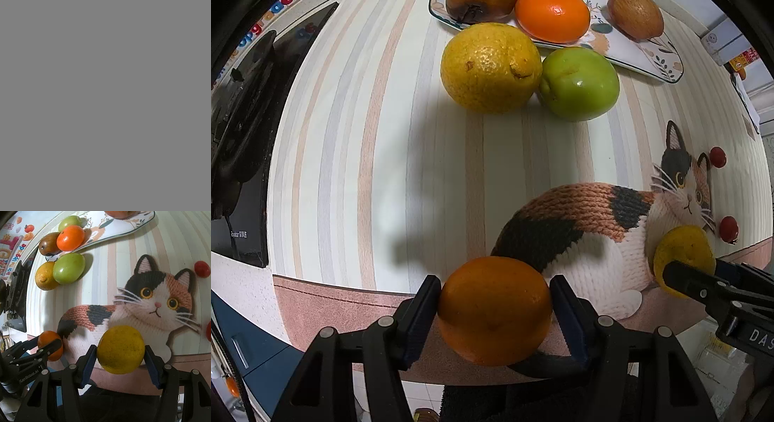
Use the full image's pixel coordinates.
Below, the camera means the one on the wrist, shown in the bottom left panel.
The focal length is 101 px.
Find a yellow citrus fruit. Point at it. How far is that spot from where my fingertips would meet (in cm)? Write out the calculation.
Where the fingertips would meet: pixel (120, 349), depth ~ 12.9 cm
Yellow citrus fruit: pixel (120, 349), depth ~ 9.4 cm
Ahead = object depth - fingertip depth = 9.4 - 12.9 = -3.5 cm
Right of the fingertips ~ 0.0 cm
Down from the fingertips ~ -0.9 cm
Straight-line distance = sqrt(ahead**2 + right**2 + down**2) = sqrt((-3.5)**2 + 0.0**2 + (-0.9)**2) = 3.6 cm
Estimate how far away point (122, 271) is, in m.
0.14
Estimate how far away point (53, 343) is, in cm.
14.0
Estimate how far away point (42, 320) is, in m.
0.21
